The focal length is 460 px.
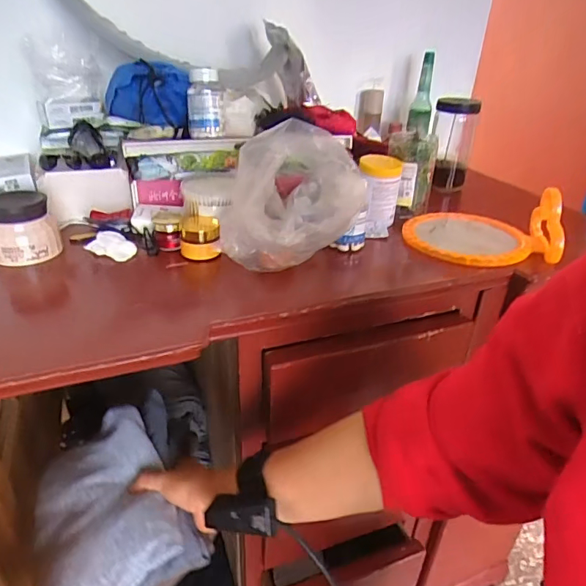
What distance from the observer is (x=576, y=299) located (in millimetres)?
245

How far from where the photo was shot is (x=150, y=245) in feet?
2.10

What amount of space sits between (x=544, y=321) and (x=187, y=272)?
1.544 feet

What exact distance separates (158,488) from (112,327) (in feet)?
0.95

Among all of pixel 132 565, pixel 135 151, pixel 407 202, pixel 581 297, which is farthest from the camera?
pixel 407 202

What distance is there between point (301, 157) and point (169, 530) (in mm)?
502

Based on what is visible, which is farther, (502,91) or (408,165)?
(502,91)

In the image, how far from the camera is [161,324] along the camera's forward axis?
0.72m

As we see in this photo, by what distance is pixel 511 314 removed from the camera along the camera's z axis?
11.34 inches

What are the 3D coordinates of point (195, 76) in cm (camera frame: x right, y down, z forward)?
(-14.3, -31.6, 67.0)

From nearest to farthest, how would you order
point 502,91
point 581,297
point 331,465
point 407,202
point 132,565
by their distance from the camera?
1. point 581,297
2. point 331,465
3. point 132,565
4. point 407,202
5. point 502,91

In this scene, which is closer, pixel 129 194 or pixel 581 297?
pixel 581 297

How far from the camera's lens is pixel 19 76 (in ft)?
2.40

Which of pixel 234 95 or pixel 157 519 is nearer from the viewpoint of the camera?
pixel 157 519

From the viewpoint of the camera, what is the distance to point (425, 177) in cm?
75.5

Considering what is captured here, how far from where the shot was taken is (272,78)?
0.79m

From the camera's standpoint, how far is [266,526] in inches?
16.53

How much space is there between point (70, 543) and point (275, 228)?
40.9cm

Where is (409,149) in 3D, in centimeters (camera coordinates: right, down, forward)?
(18.3, -22.6, 71.9)

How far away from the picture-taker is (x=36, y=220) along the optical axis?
1.888 feet

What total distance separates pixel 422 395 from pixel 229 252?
31.7 cm

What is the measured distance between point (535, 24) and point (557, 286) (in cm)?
90.6

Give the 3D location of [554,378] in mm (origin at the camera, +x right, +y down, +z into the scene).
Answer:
(138, 45, 241)
